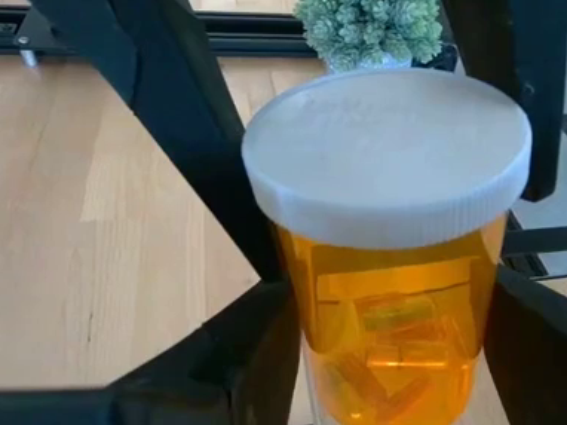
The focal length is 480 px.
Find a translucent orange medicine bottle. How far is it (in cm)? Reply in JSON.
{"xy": [388, 150], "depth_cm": 8.0}
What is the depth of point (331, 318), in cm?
8.8
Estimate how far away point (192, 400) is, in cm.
4.6
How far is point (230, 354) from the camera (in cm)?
6.3
